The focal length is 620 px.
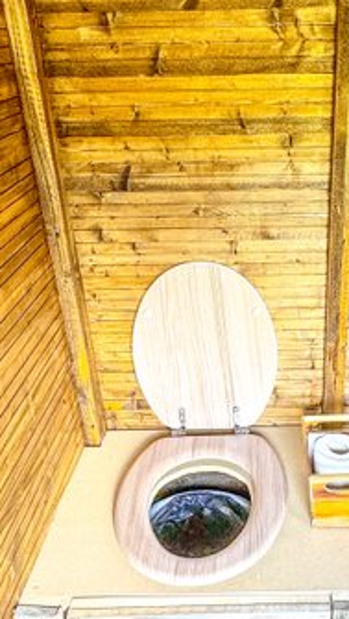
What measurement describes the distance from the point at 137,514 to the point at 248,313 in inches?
28.2

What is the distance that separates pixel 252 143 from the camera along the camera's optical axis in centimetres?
184

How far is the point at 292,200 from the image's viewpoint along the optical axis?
1.88 metres

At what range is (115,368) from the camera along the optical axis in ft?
7.27

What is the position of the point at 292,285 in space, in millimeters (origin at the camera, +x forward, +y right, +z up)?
(1985, 390, 75)

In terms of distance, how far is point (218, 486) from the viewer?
2.11 meters

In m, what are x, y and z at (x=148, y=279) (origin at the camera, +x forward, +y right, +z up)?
(2.08, -0.07, 0.09)

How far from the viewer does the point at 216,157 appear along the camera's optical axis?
6.15 feet

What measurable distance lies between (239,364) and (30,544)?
0.84 metres

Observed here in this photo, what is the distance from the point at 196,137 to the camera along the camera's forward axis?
6.10 feet

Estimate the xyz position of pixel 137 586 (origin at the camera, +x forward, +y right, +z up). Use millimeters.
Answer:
(1680, -92, -751)

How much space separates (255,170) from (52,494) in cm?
116

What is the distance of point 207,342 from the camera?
2.09 meters

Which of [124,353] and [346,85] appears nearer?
[346,85]

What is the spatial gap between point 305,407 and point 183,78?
3.78 ft

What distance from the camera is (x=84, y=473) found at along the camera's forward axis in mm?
2125

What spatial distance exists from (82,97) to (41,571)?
53.0 inches

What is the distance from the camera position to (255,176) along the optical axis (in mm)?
1874

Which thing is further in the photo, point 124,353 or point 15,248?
point 124,353

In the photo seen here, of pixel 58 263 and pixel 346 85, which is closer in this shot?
pixel 346 85

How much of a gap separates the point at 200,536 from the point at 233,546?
402 mm
